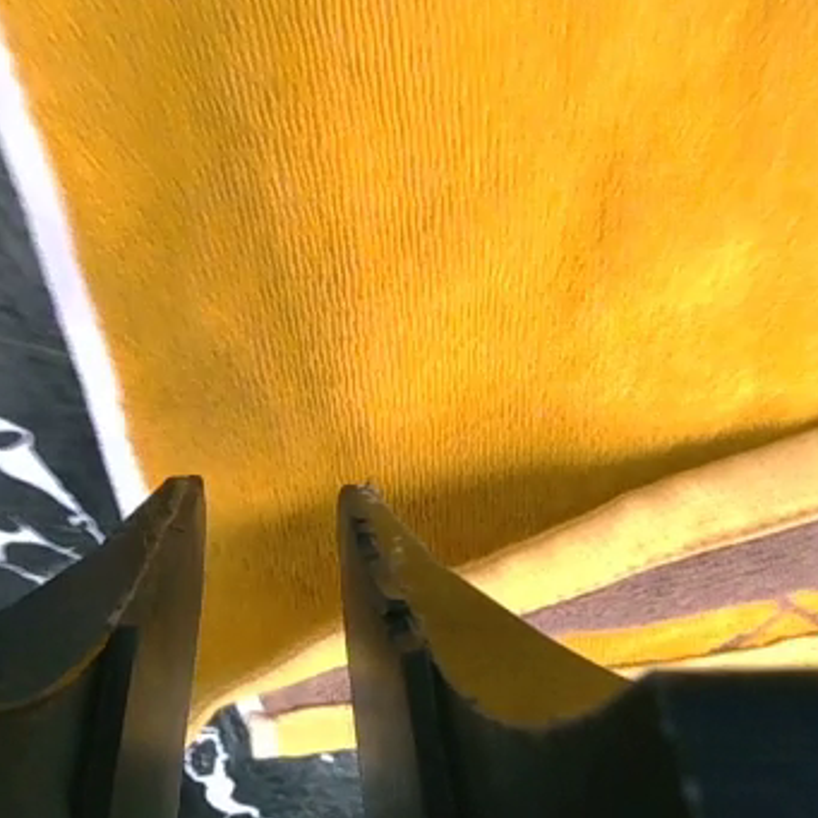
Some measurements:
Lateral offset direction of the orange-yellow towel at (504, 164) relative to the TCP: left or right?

Right.

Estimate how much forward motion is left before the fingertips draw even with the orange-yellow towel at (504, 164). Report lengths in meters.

0.036 m from the fingertips.

